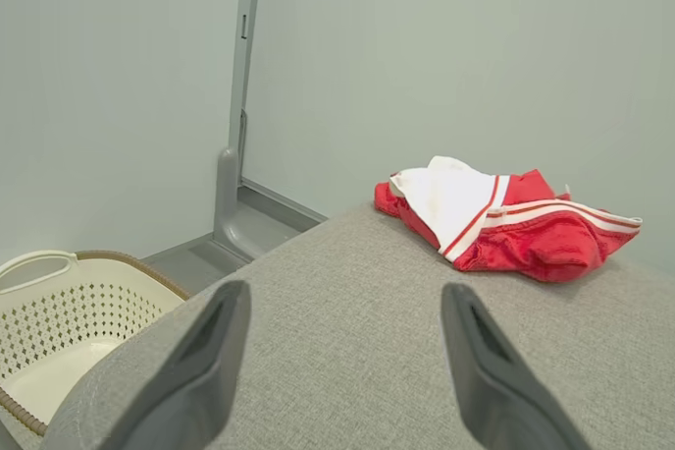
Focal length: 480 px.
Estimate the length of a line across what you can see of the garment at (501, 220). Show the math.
Actual span ≈ 23.9 cm
Edge pixels: (375, 202), (630, 239)
Span in the image = √((630 − 375)² + (239 − 202)²) = 258 px
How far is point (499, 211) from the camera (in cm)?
39.1
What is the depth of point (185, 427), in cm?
7.3
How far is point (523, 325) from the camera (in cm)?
34.5
